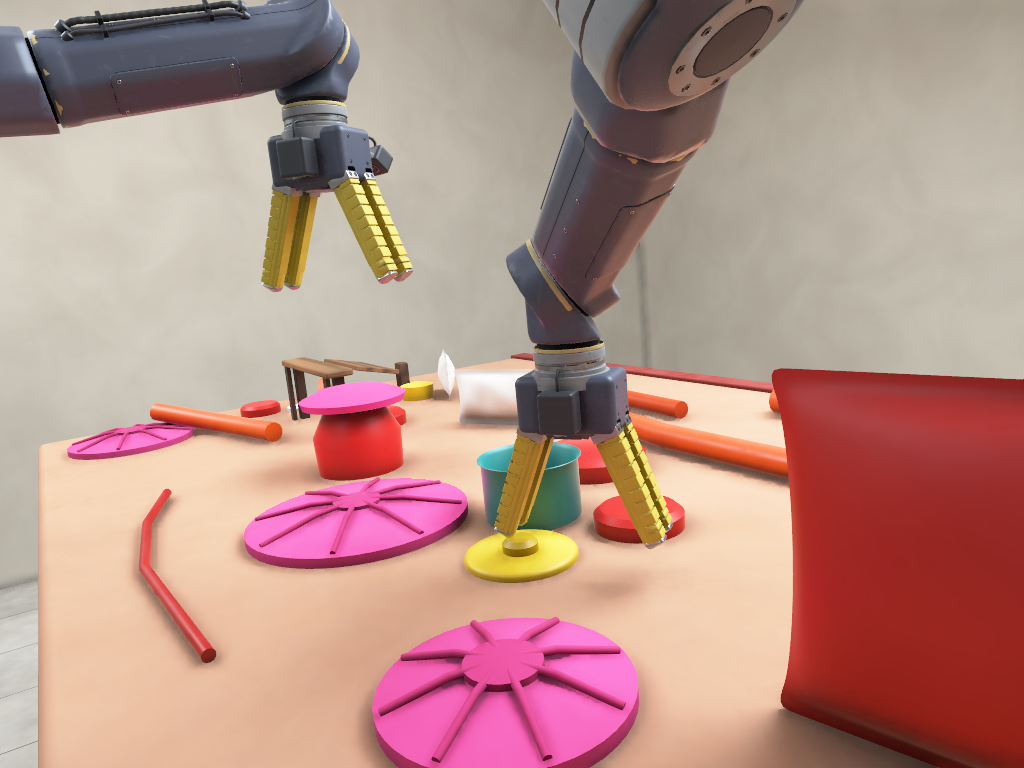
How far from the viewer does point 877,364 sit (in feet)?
10.279

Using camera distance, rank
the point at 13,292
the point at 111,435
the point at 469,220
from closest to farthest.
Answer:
the point at 111,435, the point at 13,292, the point at 469,220

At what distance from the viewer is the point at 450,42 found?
136.40 inches

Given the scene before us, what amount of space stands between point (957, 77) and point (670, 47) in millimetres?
3033

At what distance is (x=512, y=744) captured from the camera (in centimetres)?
43.3

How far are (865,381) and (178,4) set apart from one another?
3.211 meters

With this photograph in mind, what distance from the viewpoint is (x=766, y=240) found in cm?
349.6

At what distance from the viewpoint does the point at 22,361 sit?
2.686 m

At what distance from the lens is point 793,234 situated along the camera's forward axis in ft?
11.049

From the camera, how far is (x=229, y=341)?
120.75 inches

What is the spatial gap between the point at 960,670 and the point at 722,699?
166 millimetres

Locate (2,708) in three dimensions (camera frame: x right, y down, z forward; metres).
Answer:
(-1.341, 0.854, 1.935)

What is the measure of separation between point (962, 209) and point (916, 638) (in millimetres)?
2908

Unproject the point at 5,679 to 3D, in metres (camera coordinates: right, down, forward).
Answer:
(-1.434, 0.836, 2.080)

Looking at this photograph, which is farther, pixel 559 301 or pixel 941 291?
pixel 941 291

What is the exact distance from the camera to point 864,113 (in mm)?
2994

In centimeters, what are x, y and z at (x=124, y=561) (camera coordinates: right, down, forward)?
(-43.2, 19.8, 81.9)

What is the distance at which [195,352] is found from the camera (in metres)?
3.000

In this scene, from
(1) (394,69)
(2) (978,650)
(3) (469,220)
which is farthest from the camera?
(3) (469,220)

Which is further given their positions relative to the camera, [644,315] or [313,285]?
[644,315]

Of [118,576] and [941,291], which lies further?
[941,291]

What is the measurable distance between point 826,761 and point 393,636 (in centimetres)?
33.1

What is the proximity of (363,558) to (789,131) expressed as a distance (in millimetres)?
3183
